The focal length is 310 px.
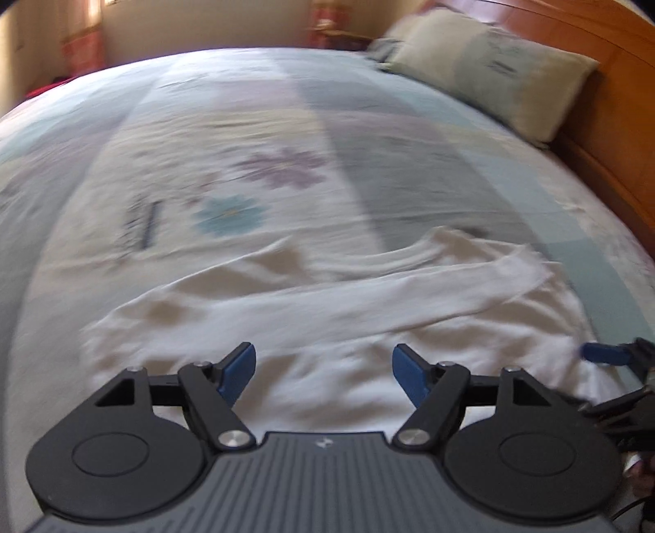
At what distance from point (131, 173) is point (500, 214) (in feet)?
1.568

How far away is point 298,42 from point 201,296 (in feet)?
8.022

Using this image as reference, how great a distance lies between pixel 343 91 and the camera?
0.605 m

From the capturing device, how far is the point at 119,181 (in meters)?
0.295

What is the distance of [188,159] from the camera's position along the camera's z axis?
34.1 cm

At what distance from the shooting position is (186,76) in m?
0.627

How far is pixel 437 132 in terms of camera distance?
509 mm

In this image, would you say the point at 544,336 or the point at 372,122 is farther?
the point at 372,122

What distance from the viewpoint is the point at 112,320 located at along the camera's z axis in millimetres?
184

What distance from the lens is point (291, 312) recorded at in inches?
8.09

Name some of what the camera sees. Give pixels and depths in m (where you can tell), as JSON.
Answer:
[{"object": "bed", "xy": [369, 163], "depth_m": 0.377}, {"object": "wooden headboard", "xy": [606, 102]}]

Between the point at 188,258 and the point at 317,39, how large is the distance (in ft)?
7.640

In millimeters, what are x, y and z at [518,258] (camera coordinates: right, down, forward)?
(206, -17, 274)

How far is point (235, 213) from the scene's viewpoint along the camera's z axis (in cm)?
28.3

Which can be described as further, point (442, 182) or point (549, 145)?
point (549, 145)

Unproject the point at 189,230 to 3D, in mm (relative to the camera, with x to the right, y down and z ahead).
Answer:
(-125, -40, 261)

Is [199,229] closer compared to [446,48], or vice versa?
[199,229]

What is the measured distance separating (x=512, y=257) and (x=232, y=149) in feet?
1.195
